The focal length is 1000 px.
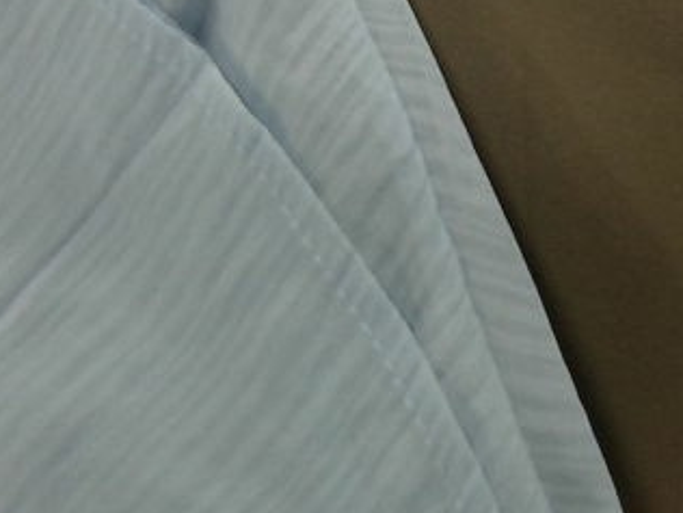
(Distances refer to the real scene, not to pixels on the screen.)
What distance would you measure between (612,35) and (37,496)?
0.144 metres

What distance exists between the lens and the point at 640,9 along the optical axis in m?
0.178

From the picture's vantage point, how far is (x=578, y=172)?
183mm

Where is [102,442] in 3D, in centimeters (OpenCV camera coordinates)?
(-4.6, 3.6, 20.6)

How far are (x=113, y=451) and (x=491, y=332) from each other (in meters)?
0.080

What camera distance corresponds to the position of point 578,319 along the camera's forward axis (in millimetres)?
184

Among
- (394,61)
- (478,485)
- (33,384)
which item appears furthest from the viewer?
(33,384)

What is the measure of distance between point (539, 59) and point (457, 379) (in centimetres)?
6.2

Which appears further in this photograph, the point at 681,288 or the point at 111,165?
the point at 111,165

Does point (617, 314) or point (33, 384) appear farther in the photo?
point (33, 384)

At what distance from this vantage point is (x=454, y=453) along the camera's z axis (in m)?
0.172

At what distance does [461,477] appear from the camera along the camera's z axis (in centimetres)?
17.1

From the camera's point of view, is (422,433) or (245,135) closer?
(422,433)

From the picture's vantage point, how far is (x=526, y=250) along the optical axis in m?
0.187

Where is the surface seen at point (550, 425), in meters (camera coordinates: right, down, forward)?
(0.035, 0.028, 0.169)

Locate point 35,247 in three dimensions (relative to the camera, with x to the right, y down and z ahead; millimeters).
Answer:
(-63, -2, 216)

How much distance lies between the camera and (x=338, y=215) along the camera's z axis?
18.9 centimetres

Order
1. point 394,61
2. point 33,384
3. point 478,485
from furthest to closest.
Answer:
point 33,384, point 394,61, point 478,485

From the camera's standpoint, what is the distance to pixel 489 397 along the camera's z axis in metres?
0.172

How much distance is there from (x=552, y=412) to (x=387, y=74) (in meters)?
0.069

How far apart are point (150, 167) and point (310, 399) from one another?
5.8 centimetres

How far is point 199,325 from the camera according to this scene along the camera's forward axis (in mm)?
201

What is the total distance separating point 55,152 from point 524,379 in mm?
108
